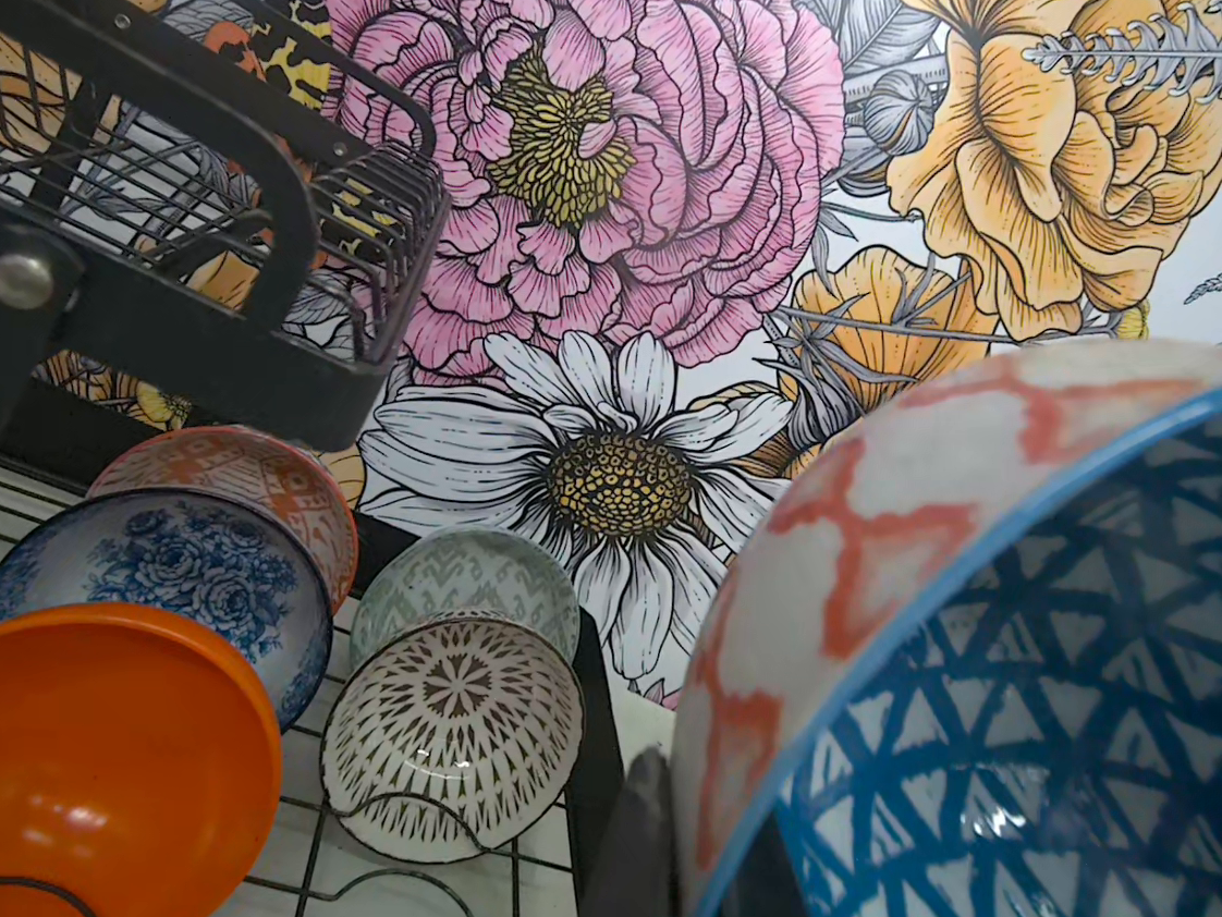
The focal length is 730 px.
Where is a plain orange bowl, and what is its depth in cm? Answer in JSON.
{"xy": [48, 789], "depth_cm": 23.4}
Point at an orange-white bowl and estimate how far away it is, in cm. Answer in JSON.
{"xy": [229, 473], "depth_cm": 31.3}
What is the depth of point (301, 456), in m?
0.339
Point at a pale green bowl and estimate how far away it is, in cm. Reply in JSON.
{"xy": [466, 579], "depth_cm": 38.6}
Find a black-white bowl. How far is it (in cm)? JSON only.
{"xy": [459, 733], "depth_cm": 37.5}
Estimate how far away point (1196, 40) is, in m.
0.518
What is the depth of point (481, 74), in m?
0.451
